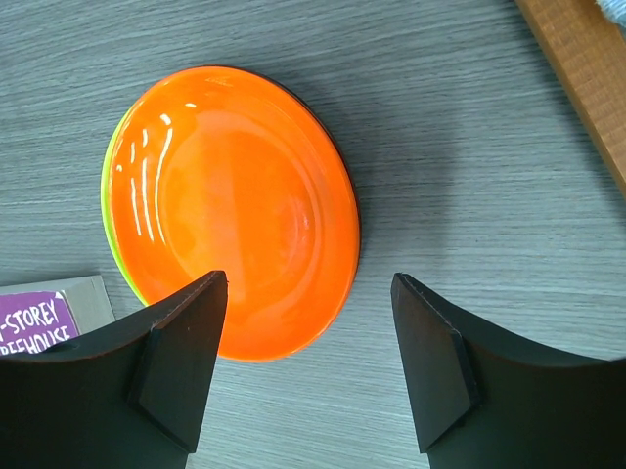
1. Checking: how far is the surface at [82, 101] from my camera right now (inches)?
The camera is 9.5 in from the surface at [82, 101].
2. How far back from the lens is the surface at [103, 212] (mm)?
222 mm, roughly.
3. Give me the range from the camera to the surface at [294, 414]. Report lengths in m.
Looks like 0.249 m.
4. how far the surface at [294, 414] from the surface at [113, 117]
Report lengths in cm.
~22.2 cm
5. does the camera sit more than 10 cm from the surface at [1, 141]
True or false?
true
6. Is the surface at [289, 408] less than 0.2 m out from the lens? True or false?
false
